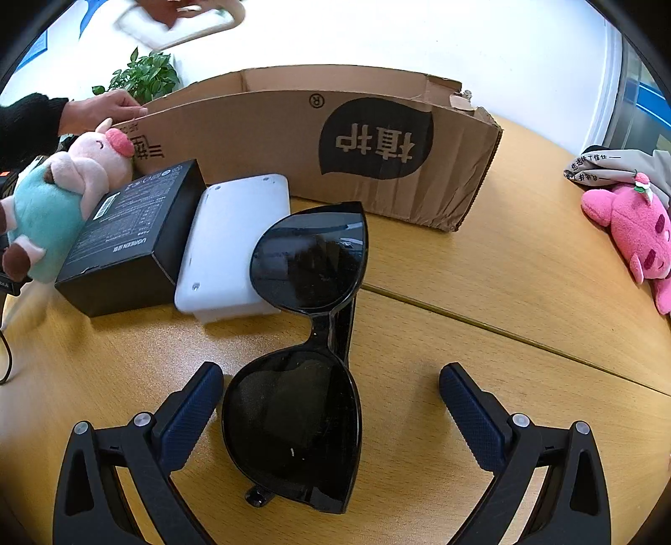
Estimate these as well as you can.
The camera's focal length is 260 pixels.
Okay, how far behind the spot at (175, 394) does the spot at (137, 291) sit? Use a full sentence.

The difference in camera distance, the spot at (137, 291) minus the spot at (175, 394), is 4.8 centimetres.

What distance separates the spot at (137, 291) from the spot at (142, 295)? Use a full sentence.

Measured point to point, the spot at (137, 291) and the spot at (142, 295) are 0.5 centimetres apart.

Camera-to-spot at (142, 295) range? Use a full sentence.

The distance from the camera to the spot at (142, 295) comes out to 13.0 centimetres.

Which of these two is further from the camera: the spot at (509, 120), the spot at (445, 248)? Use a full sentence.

For the spot at (509, 120) versus the spot at (445, 248), the deeper object is the spot at (509, 120).

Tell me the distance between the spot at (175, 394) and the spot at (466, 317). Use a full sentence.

The spot at (175, 394) and the spot at (466, 317) sit about 15.4 centimetres from each other.

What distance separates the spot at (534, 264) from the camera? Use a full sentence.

In camera coordinates, the spot at (534, 264) has a depth of 17.1 centimetres.

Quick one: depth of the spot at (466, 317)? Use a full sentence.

The estimated depth of the spot at (466, 317) from the camera is 14.0 centimetres.

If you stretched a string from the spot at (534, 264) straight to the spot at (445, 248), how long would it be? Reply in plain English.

Straight-line distance, the spot at (534, 264) to the spot at (445, 248): 9.1 centimetres.

